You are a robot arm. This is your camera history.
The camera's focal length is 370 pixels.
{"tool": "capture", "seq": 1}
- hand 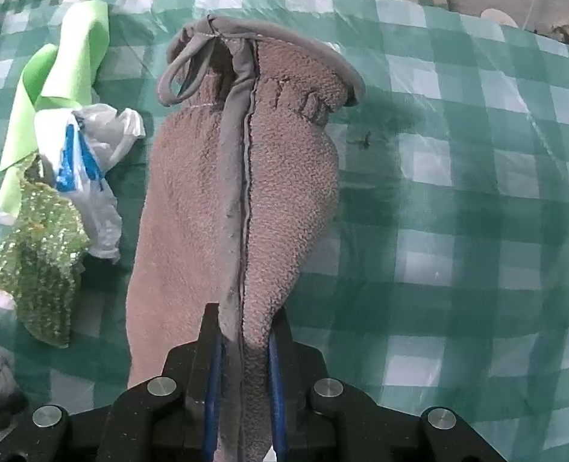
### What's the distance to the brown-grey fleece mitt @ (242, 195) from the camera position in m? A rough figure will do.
0.11

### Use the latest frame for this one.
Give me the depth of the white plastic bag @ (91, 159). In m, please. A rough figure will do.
0.18

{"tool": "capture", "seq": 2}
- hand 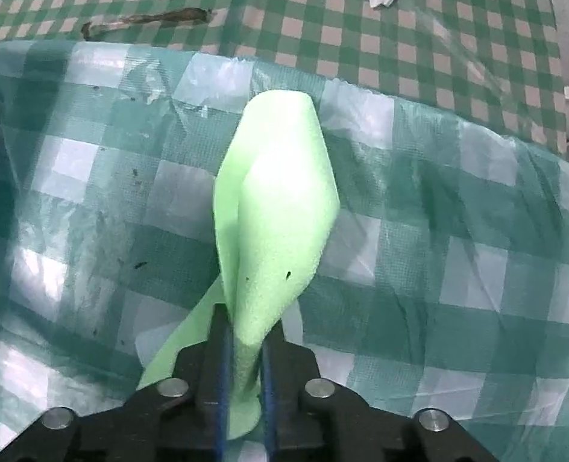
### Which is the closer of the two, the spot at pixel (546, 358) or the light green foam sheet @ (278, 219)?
light green foam sheet @ (278, 219)

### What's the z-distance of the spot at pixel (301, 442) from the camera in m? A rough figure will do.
0.07

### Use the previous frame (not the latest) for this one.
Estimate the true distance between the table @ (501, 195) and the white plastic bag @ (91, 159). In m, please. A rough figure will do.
0.25

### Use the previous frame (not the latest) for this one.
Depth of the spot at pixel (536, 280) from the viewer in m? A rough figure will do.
0.20

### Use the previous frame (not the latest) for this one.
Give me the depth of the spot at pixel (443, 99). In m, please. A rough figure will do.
0.22

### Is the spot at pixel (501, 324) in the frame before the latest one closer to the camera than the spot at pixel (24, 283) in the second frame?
No.

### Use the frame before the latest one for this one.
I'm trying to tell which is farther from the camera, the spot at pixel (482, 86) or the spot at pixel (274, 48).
spot at pixel (482, 86)

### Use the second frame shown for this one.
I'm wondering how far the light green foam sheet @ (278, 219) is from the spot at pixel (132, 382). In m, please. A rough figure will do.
0.11

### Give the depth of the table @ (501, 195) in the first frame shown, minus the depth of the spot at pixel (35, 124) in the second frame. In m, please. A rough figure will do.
0.05

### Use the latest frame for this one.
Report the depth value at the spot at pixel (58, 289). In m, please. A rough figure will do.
0.16

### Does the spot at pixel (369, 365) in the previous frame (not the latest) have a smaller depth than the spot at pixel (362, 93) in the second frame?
No.

